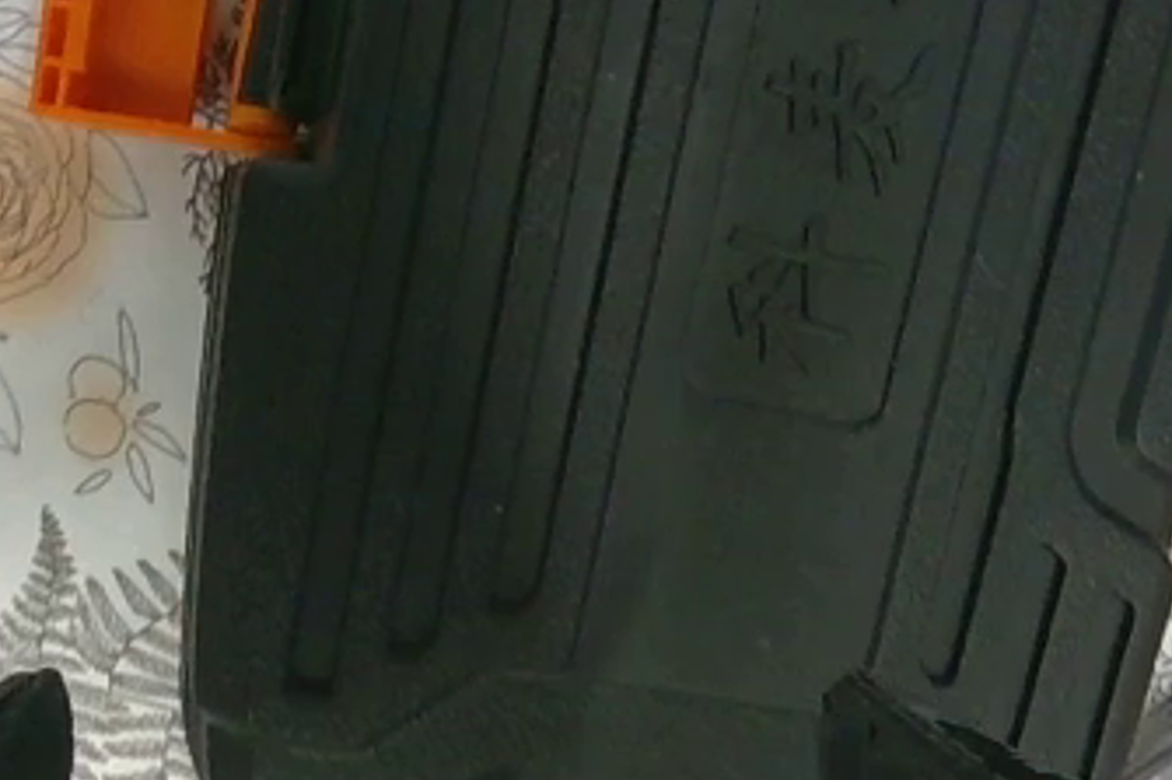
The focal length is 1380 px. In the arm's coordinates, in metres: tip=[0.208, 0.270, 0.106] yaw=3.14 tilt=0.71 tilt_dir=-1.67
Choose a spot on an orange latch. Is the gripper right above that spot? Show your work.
Orange latch: pixel (134, 12)
Where the gripper would land: (424, 644)
Offset right in the image ~ -0.042 m
Offset up in the image ~ 0.090 m
Image right, in the arm's axes = (cos(yaw), sin(yaw)) = (cos(3.14), sin(3.14)) = (-1.000, 0.002)
Image up, in the arm's axes = (-sin(yaw), cos(yaw)) = (-0.002, -1.000)
Move = offset right * image right + offset up * image up = -0.042 * (-1.000, 0.002) + 0.090 * (-0.002, -1.000) = (0.042, -0.090) m
Goal = tip + move = (0.208, 0.270) + (0.042, -0.090) = (0.250, 0.180) m
Distance to move = sqrt(0.042**2 + (-0.090)**2) = 0.099 m
Lined up (within 0.02 m)? 0.099 >= 0.02, so no
